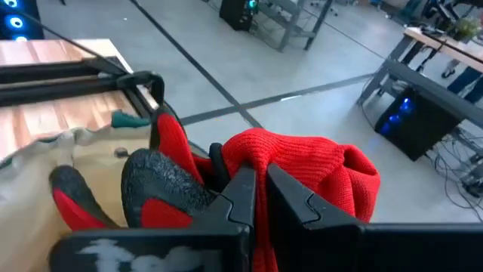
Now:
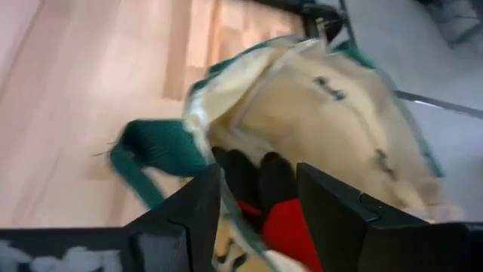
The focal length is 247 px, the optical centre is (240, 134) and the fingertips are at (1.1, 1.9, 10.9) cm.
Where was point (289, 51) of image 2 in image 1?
[58, 150]
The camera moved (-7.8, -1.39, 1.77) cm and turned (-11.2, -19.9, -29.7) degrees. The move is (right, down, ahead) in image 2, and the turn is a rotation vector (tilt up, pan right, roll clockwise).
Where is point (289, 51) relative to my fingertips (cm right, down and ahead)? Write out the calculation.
In image 1: (58, 150)
Lens distortion: small
Corrected for the turn = (58, 150) rotated by (11.2, 19.9, 29.7) degrees = (185, 43)
Shift in x = 185 - 289 = -104 px
Pixels from centre = 185 - 240 = -55 px
Depth = (focal length × move right - pixels from centre × move ahead) / shift = (247 × (-7.8) - (-55) × 1.77) / (-104) = (-1926.6 - (-97.35)) / (-104) = -1829.25 / (-104) = 17.6 cm
Right of the camera = (x - centre x) × depth / focal length = (289 - 240) × 17.6 / 247 = 3.5 cm
Down from the camera = (y - centre y) × depth / focal length = (51 - 134) × 17.6 / 247 = -5.9 cm
Offset = (right, down, depth) - fingertips = (3.5, -5.9, 17.6) - (1.1, 1.9, 10.9) = (2.4, -7.8, 6.7) cm
Between the fingers? no
